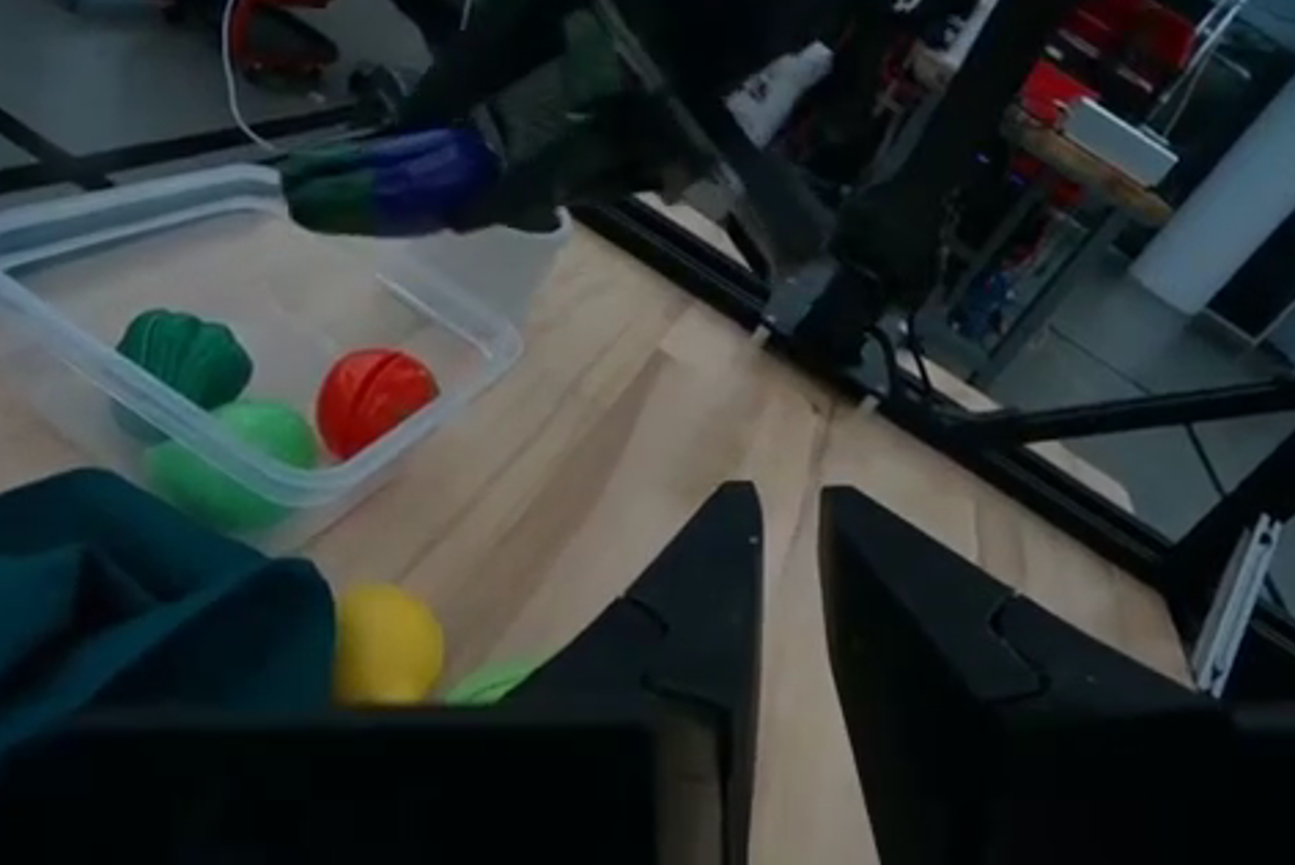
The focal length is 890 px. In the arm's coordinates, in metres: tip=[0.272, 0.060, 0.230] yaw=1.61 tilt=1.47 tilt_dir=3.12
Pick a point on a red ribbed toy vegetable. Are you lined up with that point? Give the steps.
Red ribbed toy vegetable: at (371, 394)
Going straight down, the gripper lands: below the picture
Offset right in the picture ≈ -0.083 m
Offset up in the picture ≈ 0.250 m
Picture right, in the arm's axes = (cos(yaw), sin(yaw)) = (cos(1.61), sin(1.61)) = (-0.039, 0.999)
Picture up, in the arm's axes = (-sin(yaw), cos(yaw)) = (-0.999, -0.039)
Move = offset right * picture right + offset up * picture up = -0.083 * (-0.039, 0.999) + 0.250 * (-0.999, -0.039) = (-0.247, -0.093) m
Goal = tip + move = (0.272, 0.060) + (-0.247, -0.093) = (0.025, -0.033) m
Length of the move = sqrt((-0.247)^2 + (-0.093)^2) = 0.264 m
Lined up (within 0.02 m)? 0.264 >= 0.02, so no
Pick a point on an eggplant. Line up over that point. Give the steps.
Eggplant: at (399, 182)
Going straight down, the gripper lands: below the picture
Offset right in the picture ≈ -0.091 m
Offset up in the picture ≈ 0.178 m
Picture right, in the arm's axes = (cos(yaw), sin(yaw)) = (cos(1.61), sin(1.61)) = (-0.039, 0.999)
Picture up, in the arm's axes = (-sin(yaw), cos(yaw)) = (-0.999, -0.039)
Move = offset right * picture right + offset up * picture up = -0.091 * (-0.039, 0.999) + 0.178 * (-0.999, -0.039) = (-0.174, -0.098) m
Goal = tip + move = (0.272, 0.060) + (-0.174, -0.098) = (0.098, -0.038) m
Length of the move = sqrt((-0.174)^2 + (-0.098)^2) = 0.200 m
Lined up already (within 0.02 m)? 0.200 >= 0.02, so no
